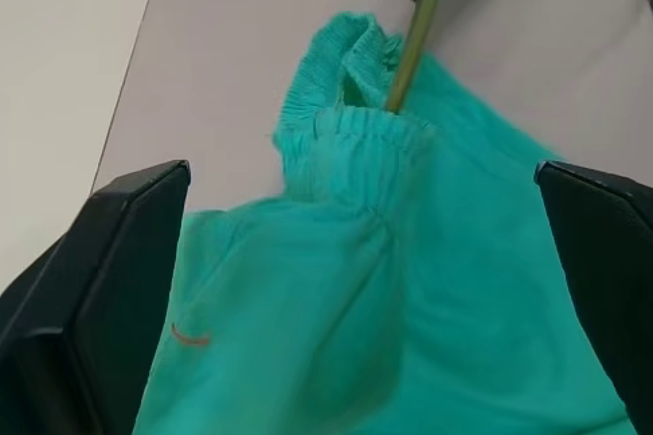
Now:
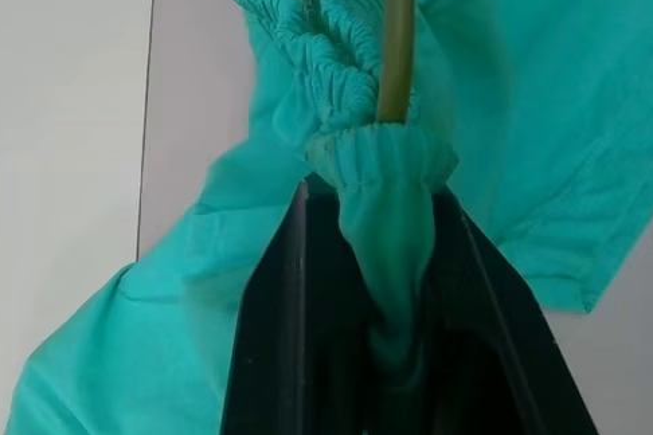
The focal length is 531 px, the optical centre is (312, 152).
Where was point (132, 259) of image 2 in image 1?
hidden
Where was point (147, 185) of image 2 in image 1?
hidden
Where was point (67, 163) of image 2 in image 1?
[50, 212]
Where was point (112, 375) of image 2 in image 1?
hidden
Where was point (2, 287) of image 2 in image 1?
out of view
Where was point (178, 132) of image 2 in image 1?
hidden
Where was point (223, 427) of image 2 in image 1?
on the gripper
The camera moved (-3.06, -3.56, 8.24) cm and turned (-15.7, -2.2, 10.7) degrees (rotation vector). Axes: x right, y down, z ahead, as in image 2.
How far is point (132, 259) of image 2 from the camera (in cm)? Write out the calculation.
In image 1: hidden, so can't triangulate
Depth by eye ≈ 27.9 cm
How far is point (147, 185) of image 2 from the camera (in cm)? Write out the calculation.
In image 1: hidden, so can't triangulate
Depth by eye ≈ 29.0 cm
